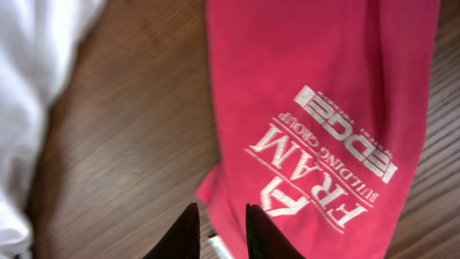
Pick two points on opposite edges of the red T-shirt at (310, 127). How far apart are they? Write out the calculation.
Actual size ≈ 15.3 cm
Edge pixels: (217, 122), (425, 134)
Size in pixels = √((425 - 217)² + (134 - 122)²) = 208 px
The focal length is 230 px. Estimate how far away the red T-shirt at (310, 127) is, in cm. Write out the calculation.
Distance from the camera = focal length · actual size / size in pixels = 230 · 15.3 / 208 = 16.9 cm
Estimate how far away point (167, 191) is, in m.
0.200
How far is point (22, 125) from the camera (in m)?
0.198
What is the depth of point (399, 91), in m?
0.165
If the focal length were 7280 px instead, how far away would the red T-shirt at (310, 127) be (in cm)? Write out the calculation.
Distance from the camera = focal length · actual size / size in pixels = 7280 · 15.3 / 208 = 535.5 cm
